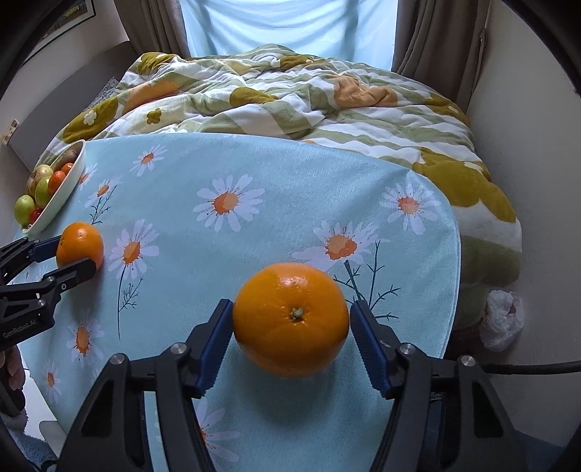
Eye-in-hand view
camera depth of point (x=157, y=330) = 13cm
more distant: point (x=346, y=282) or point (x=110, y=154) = Point (x=110, y=154)
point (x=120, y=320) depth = 13cm
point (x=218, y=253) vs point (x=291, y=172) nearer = Point (x=218, y=253)
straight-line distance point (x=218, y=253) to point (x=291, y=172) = 9cm
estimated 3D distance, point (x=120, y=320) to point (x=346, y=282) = 18cm
